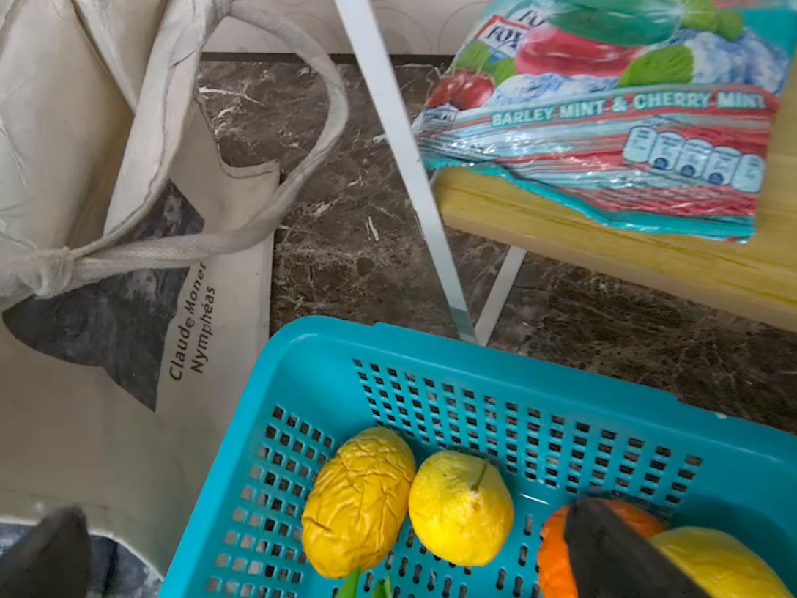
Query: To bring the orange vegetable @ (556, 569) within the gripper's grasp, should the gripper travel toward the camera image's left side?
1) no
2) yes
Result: 1) no
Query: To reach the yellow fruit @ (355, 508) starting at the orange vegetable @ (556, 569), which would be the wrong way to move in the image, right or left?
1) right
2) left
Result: 1) right
